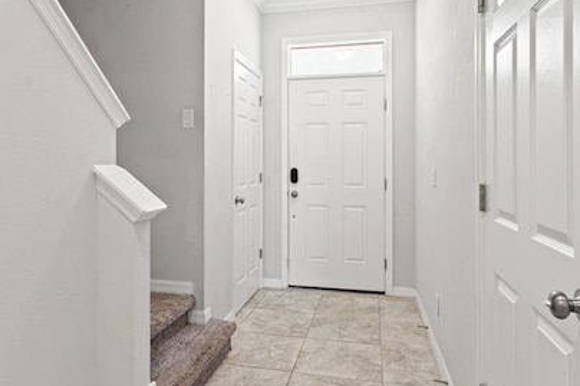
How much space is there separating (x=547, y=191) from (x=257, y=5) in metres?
3.55

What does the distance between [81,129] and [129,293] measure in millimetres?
596

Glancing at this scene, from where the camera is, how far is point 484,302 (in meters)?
1.66

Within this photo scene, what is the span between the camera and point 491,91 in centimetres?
156

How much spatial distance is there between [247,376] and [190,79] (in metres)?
1.85

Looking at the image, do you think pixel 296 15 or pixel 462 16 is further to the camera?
pixel 296 15

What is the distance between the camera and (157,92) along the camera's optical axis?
9.39 feet

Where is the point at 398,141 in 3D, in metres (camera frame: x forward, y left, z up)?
(4.09, -0.98, 0.48)

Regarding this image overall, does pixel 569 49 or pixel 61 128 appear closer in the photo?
pixel 569 49

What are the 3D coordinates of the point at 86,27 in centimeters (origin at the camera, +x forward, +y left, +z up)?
(295, 141, 115)

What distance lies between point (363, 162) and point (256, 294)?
158 cm

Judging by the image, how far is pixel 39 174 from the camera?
4.19ft

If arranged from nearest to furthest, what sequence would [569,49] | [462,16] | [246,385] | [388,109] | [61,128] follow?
1. [569,49]
2. [61,128]
3. [462,16]
4. [246,385]
5. [388,109]

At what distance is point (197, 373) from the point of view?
7.32 feet

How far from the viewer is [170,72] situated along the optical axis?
2841mm

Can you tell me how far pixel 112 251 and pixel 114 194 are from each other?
0.21 m

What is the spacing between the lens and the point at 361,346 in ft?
9.64

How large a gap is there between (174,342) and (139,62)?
5.92 ft

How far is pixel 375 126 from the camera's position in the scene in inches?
162

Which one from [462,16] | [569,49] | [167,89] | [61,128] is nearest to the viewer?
[569,49]

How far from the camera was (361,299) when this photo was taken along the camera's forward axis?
3.99m

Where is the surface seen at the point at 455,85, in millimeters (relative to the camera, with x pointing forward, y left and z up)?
(2161, -793, 521)

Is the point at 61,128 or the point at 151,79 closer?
the point at 61,128
